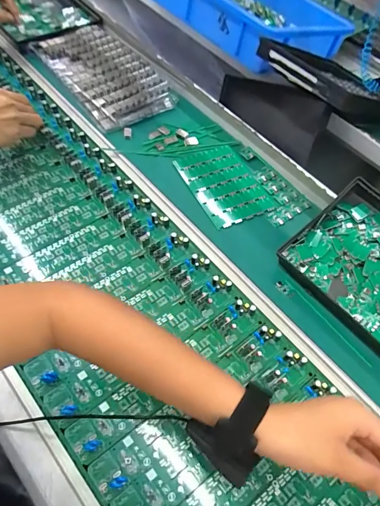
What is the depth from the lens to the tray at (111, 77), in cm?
70.8
